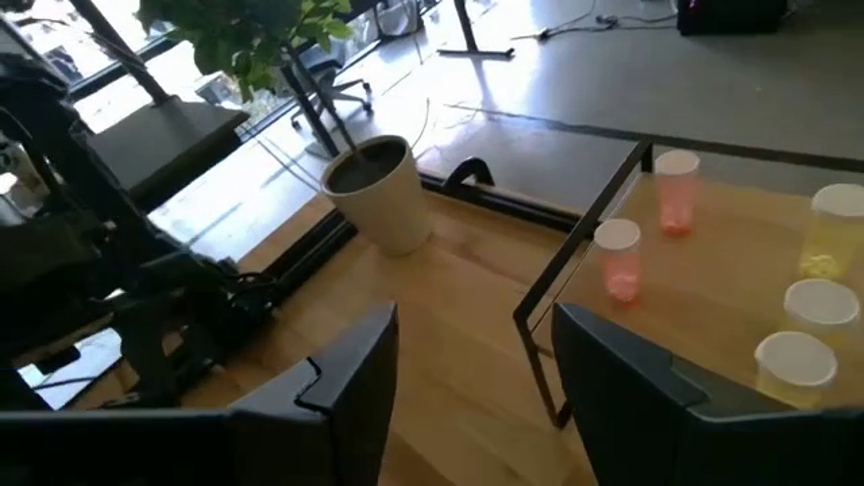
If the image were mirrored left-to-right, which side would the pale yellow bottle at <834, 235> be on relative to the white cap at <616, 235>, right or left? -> left
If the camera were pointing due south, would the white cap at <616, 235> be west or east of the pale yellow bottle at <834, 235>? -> east
